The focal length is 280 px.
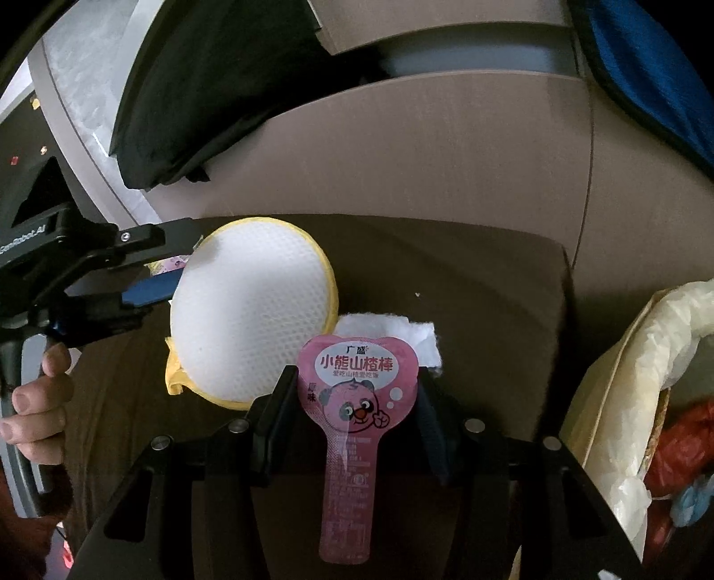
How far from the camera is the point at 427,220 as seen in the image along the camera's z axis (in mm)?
202

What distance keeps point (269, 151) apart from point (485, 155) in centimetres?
20.0

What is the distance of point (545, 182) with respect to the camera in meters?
0.13

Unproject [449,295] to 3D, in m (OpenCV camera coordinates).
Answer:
(0.053, -0.004, 0.150)

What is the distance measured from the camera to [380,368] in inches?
4.40

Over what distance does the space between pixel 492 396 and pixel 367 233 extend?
15.6cm

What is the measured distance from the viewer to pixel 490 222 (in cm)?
17.6

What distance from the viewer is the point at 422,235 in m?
0.19

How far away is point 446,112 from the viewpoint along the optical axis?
13.0 centimetres

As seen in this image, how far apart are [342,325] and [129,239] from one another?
0.403ft

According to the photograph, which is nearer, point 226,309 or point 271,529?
point 271,529

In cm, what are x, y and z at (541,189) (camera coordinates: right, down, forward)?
(11.6, -7.1, 13.2)

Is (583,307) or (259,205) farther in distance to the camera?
(259,205)

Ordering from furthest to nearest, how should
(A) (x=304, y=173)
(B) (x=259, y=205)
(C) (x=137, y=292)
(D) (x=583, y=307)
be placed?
(B) (x=259, y=205) → (A) (x=304, y=173) → (D) (x=583, y=307) → (C) (x=137, y=292)

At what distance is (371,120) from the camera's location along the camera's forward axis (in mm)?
161

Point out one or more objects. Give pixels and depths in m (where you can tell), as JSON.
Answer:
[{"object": "pale plastic bag", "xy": [634, 402]}, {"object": "black garment", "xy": [214, 89], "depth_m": 0.164}, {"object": "white tissue", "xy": [393, 331]}, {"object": "beige sofa", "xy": [446, 147], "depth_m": 0.151}, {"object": "pink heart-shaped snack wrapper", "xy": [357, 393], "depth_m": 0.106}]

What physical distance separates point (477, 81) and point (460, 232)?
10.7 centimetres

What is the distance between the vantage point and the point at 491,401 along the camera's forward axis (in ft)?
0.35
